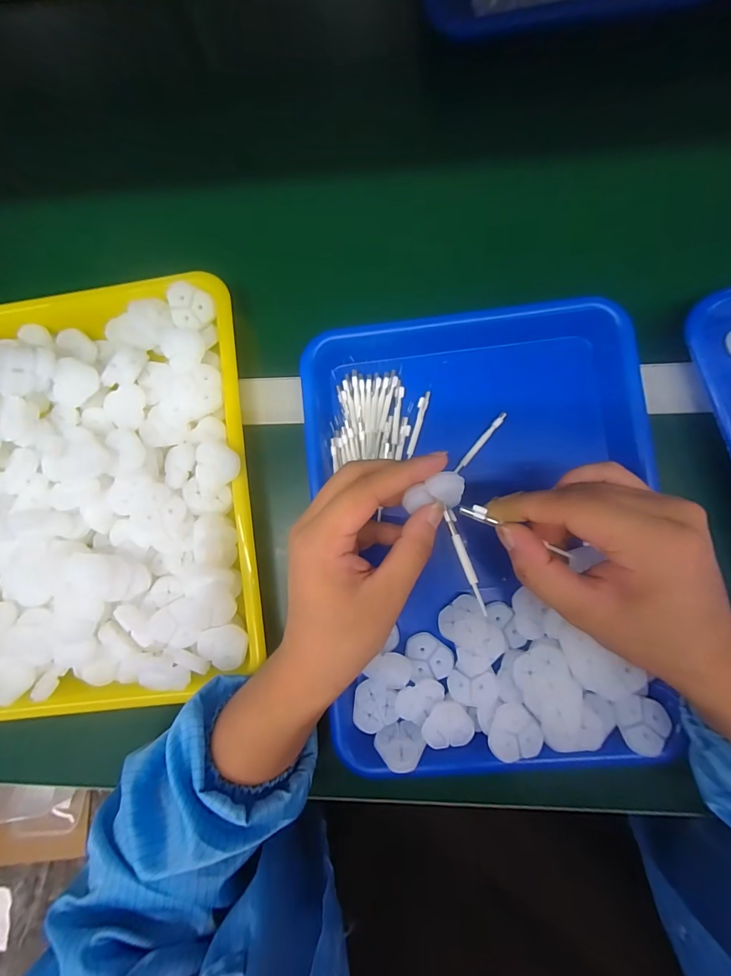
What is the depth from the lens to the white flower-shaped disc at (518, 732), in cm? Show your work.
Edge pixels: (515, 702), (515, 762)
Actual size parallel to the image plane: about 4.2 cm
Size in the image = 762 - 702 = 60 px
Focal length: about 390 px
Distance from the camera = focal length * actual size / size in the image = 390 * 4.2 / 60 = 27.3 cm
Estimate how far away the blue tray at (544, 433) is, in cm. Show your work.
Edge pixels: (388, 324), (388, 774)
Actual size parallel to the image plane: about 34.5 cm
Size in the image = 774 - 324 = 450 px
Distance from the camera = focal length * actual size / size in the image = 390 * 34.5 / 450 = 29.9 cm
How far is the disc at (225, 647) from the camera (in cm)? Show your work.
Edge pixels: (196, 646), (247, 646)
Actual size parallel to the image plane: about 3.8 cm
Size in the image = 247 - 196 = 51 px
Distance from the camera = focal length * actual size / size in the image = 390 * 3.8 / 51 = 29.1 cm
